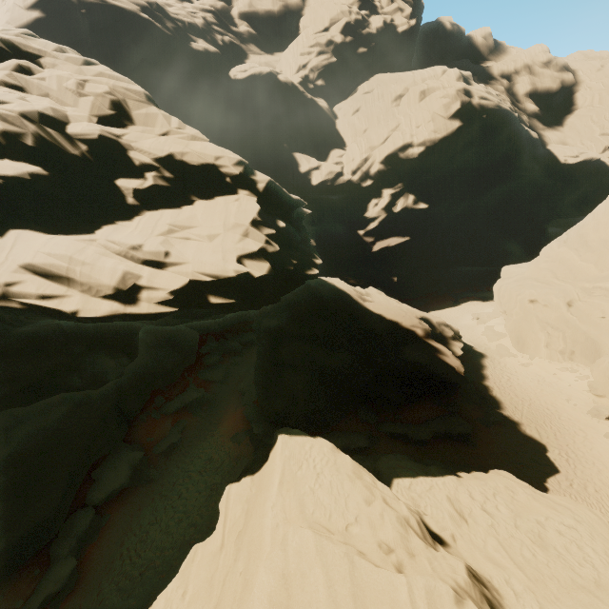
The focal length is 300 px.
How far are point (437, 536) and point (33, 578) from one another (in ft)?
55.7

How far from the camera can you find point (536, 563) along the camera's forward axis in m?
9.23

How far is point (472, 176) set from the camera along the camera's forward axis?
2229 inches

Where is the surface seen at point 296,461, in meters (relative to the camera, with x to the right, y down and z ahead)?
(-0.28, 5.41, 10.47)

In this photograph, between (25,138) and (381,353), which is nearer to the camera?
(25,138)

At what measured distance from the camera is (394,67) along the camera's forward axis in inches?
2579

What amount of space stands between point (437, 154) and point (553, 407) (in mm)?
44495

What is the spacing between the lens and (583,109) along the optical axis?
234ft

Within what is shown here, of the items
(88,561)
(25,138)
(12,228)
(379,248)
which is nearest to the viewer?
(12,228)

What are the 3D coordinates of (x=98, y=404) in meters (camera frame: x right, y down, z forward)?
(-12.92, 6.29, 19.09)

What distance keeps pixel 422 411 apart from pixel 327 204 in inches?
1761

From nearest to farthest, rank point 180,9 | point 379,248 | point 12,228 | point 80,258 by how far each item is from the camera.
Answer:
point 80,258 < point 12,228 < point 379,248 < point 180,9

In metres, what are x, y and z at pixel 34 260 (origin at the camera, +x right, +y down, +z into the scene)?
(-10.02, -1.64, 11.30)

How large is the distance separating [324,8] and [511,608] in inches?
3502

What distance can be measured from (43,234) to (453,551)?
1881 centimetres

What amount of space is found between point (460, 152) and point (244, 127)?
40092 millimetres

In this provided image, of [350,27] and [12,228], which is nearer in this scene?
[12,228]

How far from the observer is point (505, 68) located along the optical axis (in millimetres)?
72812

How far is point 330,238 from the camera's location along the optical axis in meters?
52.7

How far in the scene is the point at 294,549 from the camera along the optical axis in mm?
6984

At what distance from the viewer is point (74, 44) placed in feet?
159

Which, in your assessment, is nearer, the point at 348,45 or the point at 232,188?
the point at 232,188

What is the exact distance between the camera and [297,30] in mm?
68812
